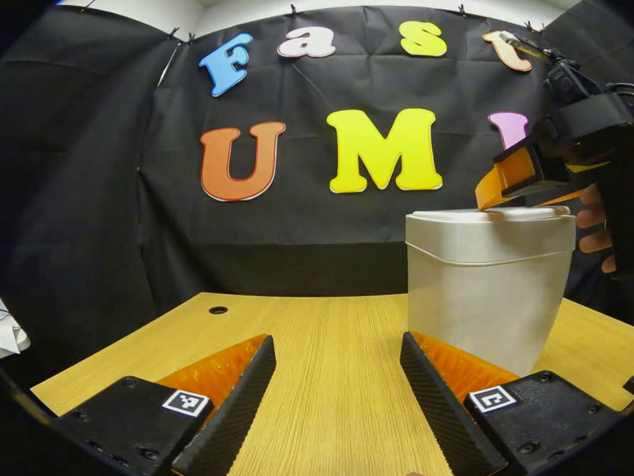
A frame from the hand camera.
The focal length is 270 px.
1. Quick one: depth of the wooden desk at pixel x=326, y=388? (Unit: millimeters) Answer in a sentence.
Measured from the camera, the wooden desk at pixel x=326, y=388 is 319 mm away.
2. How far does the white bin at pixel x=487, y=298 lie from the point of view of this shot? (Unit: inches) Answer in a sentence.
The distance from the camera to the white bin at pixel x=487, y=298 is 8.2 in.
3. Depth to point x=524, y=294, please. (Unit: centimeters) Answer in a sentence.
Point x=524, y=294 appears at a camera distance of 20.3 cm.
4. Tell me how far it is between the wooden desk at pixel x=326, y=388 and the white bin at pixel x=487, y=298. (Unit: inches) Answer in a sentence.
The straight-line distance between the wooden desk at pixel x=326, y=388 and the white bin at pixel x=487, y=298 is 10.2 in.
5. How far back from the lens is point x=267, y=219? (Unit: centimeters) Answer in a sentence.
Relative to the camera, point x=267, y=219 sits at a depth of 74.6 cm.
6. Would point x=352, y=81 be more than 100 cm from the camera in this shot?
Nope.
